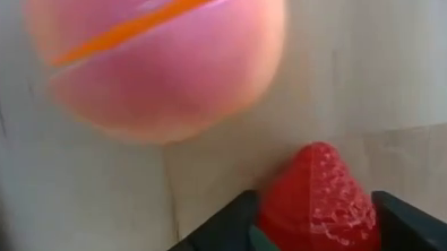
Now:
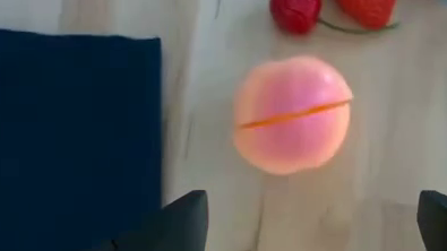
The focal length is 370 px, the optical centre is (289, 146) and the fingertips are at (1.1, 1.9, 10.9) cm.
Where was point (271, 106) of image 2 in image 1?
[87, 14]
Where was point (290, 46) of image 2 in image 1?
out of view
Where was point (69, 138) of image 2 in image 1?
out of view
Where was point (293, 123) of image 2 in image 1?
[153, 39]
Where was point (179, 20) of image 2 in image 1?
out of view
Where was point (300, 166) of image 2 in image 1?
[207, 121]
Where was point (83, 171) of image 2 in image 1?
out of view
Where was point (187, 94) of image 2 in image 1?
out of view
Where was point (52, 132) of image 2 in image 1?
out of view
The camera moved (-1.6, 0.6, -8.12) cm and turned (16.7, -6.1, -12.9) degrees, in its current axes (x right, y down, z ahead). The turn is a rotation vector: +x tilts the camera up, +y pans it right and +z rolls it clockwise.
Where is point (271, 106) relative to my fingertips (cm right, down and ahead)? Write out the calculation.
Match in image 1: (87, 14)
Lens distortion: small
Corrected for the turn = (87, 14) rotated by (-16.7, 6.1, 12.9) degrees = (166, 97)
Disparity in x = 166 − 271 = -105 px
Pixels from centre = 166 − 289 = -123 px
Depth = (focal length × move right − pixels from centre × move ahead) / disparity = (370 × (-1.6) − (-123) × (-8.12)) / (-105) = (-592 − 998.76) / (-105) = -1590.76 / (-105) = 15.2 cm
Right of the camera = (x − centre x) × depth / focal length = (271 − 289) × 15.2 / 370 = -0.7 cm
Down from the camera = (y − centre y) × depth / focal length = (106 − 146) × 15.2 / 370 = -1.6 cm
Offset = (right, down, depth) − fingertips = (-0.7, -1.6, 15.2) − (1.1, 1.9, 10.9) = (-1.8, -3.5, 4.3) cm
Would closing now pinch that exact spot? no
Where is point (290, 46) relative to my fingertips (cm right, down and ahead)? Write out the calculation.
Match in image 1: out of view, so can't triangulate
Estimated depth ≈ 19.7 cm
Right of the camera = (x − centre x) × depth / focal length = (290 − 289) × 19.7 / 370 = 0.1 cm
Down from the camera = (y − centre y) × depth / focal length = (46 − 146) × 19.7 / 370 = -5.3 cm
Offset = (right, down, depth) − fingertips = (0.1, -5.3, 19.7) − (1.1, 1.9, 10.9) = (-1.0, -7.2, 8.8) cm
Would closing now pinch that exact spot? no
